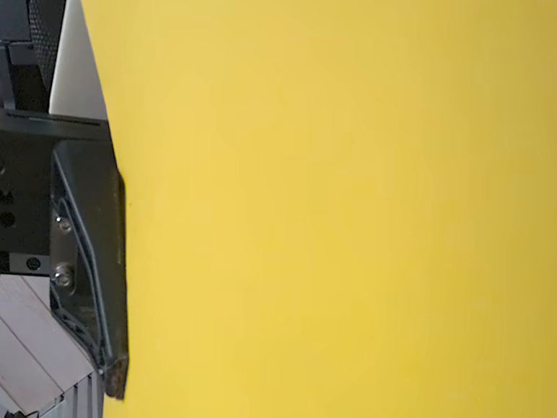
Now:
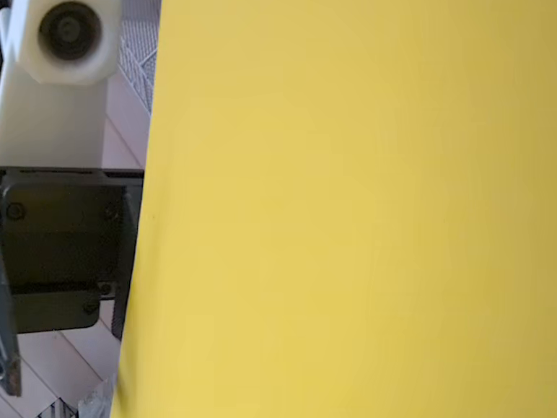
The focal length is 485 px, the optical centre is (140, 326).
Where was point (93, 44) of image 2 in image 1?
moved
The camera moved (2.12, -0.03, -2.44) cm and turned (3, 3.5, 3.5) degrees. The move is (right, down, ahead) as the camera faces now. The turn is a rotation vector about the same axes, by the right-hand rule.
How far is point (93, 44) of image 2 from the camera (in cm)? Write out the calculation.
Match in image 1: it moved, so can't triangulate
Depth ≈ 16.2 cm
